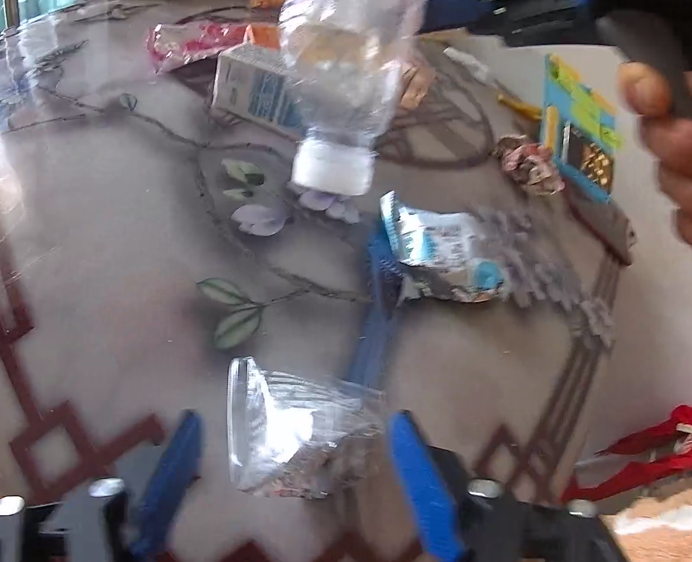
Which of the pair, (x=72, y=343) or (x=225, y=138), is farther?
(x=225, y=138)

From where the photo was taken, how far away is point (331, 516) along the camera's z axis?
0.463ft

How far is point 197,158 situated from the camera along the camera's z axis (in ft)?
0.73

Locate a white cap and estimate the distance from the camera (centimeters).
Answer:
(332, 167), 13.8 centimeters

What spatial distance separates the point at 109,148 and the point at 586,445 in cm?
43.3

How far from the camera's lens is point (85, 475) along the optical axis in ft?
0.36

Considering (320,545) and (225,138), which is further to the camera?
(225,138)

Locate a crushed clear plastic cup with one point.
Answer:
(293, 431)

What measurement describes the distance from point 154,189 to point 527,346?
0.28m

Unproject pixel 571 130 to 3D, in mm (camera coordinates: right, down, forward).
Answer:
(358, -244, 450)

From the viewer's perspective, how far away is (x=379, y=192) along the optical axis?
26.8 cm

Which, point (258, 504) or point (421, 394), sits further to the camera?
point (421, 394)

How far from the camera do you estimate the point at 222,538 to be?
0.12m

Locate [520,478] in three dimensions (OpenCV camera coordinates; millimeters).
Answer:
(119, 122, 189)

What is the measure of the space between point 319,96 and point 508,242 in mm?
241

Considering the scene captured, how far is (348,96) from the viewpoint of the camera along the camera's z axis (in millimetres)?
123

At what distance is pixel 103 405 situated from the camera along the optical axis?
5.03 inches

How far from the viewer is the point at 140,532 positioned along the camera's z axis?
0.165 ft

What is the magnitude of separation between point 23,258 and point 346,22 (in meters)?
0.20
